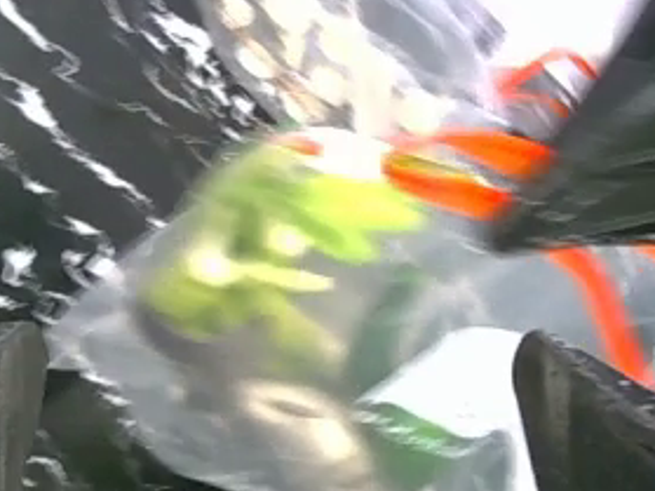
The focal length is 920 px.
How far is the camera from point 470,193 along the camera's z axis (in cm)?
25.8

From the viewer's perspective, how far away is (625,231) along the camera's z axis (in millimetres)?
266

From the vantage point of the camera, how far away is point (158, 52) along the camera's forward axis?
59.1 cm

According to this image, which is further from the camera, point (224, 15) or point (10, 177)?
point (224, 15)

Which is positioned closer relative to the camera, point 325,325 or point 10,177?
point 325,325

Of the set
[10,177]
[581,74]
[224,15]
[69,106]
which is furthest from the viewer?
[581,74]

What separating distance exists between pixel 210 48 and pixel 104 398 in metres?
0.258

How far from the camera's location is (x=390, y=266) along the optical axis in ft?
0.855

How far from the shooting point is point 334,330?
274 mm

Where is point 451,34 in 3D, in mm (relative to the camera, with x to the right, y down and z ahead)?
(74, -127, 551)

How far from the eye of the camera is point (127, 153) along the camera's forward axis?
545 mm

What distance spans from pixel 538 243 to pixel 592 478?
0.155 metres

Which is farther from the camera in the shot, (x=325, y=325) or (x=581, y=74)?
(x=581, y=74)

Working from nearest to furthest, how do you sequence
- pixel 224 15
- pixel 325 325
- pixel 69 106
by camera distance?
pixel 325 325 → pixel 69 106 → pixel 224 15

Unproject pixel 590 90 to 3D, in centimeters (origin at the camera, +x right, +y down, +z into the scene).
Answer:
(7.3, -4.3, 25.6)

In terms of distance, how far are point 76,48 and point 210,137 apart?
0.327 ft

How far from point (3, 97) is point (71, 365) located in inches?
6.59

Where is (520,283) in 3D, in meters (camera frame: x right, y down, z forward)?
(0.059, 0.011, 0.283)

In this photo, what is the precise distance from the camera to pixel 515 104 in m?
0.666

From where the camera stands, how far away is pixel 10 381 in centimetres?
13.4

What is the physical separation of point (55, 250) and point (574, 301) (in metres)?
0.306

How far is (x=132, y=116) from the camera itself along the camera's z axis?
0.559m

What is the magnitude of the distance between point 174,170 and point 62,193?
73 millimetres
